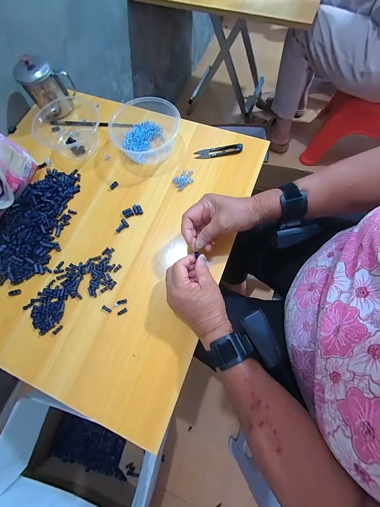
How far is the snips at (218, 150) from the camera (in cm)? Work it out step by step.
Opposite edges: (194, 156), (243, 148)
Actual size ≈ 10.6 cm
Size in the image = √((243 − 194)² + (156 − 148)²) = 50 px
Focal length ≈ 200 px
Distance from the camera = focal length × actual size ÷ size in the image = 200 × 10.6 ÷ 50 = 42.4 cm
